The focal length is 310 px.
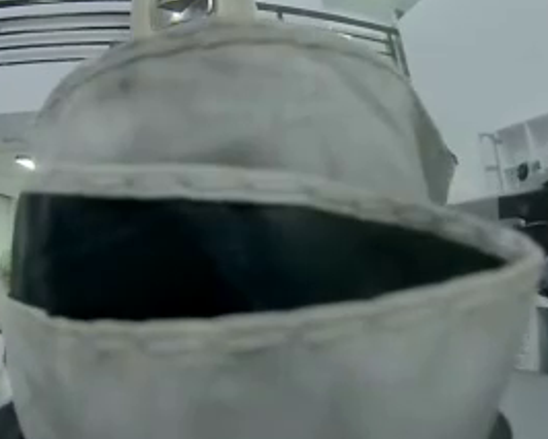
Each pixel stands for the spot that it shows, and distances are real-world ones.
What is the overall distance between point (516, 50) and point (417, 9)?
4.930 feet

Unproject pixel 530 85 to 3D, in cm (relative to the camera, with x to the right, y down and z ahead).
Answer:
(213.6, -104.1, 204.3)

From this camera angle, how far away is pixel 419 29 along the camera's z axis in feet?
10.218

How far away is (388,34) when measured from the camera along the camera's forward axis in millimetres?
3482

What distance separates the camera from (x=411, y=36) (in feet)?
10.701

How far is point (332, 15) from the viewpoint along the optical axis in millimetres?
3249

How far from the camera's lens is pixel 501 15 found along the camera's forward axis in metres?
2.148

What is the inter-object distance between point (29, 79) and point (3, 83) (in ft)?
0.834

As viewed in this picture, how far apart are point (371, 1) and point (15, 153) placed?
16.623 feet

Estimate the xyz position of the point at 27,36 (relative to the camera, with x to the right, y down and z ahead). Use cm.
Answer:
(-234.0, -172.4, 213.3)

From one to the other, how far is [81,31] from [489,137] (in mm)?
3828

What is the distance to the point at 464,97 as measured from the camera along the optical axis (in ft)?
8.838

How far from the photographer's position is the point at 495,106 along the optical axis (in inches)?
93.81

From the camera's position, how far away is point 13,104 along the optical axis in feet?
6.522

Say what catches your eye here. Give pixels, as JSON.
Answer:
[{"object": "umbrella", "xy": [252, 341]}]
